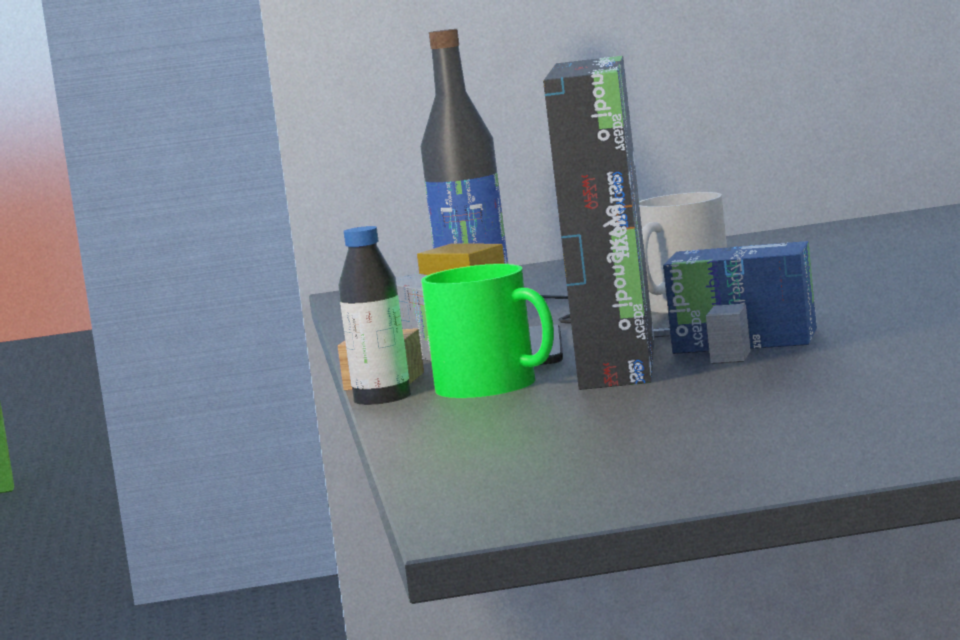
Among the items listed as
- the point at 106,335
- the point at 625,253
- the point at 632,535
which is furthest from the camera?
the point at 106,335

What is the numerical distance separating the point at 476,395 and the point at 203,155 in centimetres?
175.0

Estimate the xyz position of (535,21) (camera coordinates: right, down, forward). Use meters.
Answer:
(0.065, -0.348, 2.611)

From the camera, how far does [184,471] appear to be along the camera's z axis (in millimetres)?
3701

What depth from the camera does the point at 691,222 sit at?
221.9cm

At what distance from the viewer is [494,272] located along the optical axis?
2023 millimetres

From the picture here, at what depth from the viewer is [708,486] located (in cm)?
157.8

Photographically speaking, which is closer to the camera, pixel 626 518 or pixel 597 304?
pixel 626 518

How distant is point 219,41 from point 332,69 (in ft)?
3.433

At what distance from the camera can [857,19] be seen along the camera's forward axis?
8.728 feet

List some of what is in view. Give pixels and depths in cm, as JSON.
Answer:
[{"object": "box", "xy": [600, 222], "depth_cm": 190.9}, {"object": "mug", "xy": [483, 330], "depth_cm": 195.0}]

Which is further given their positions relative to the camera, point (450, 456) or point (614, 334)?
point (614, 334)

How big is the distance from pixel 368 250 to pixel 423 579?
54.0 centimetres

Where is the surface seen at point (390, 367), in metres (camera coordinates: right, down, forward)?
(-0.079, 0.042, 1.978)

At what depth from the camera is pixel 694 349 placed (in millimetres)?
2035

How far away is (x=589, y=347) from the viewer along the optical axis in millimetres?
1930

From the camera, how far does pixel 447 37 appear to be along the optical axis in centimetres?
227.7

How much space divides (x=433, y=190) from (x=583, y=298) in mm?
412
